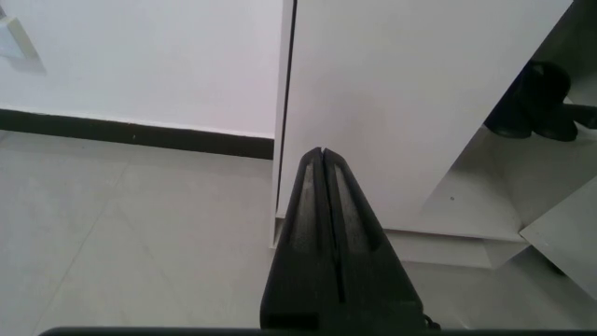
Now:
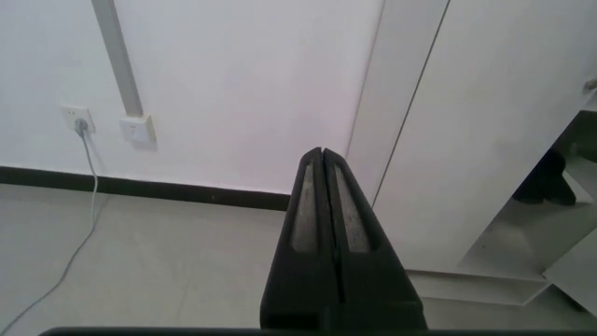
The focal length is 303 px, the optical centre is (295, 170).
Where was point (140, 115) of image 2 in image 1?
[2, 16]
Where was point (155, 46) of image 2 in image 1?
out of view
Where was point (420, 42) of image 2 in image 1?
out of view
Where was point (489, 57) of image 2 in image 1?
out of view
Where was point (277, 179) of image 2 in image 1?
[205, 116]
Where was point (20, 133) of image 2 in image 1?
out of view
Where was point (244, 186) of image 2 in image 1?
[165, 121]
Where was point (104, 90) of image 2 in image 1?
out of view
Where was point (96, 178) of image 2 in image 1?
out of view
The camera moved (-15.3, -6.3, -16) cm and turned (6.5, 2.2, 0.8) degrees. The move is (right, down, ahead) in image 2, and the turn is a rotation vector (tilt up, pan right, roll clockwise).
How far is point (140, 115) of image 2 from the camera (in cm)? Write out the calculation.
Same point in image 1: (2, 16)
Lens distortion: small
Corrected for the turn = (2, 16) rotated by (-6.5, -2.2, -0.8) degrees = (-8, 56)
Disparity in x = -8 - 140 = -148 px
Pixels from centre = -8 - 295 = -303 px
Depth = (focal length * move right - pixels from centre * move ahead) / disparity = (303 * (-15.3) - (-303) * (-16)) / (-148) = (-4635.9 - 4848) / (-148) = -9483.9 / (-148) = 64.1 cm
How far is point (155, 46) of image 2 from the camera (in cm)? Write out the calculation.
Same point in image 1: out of view, so can't triangulate
Depth by eye ≈ 55.2 cm
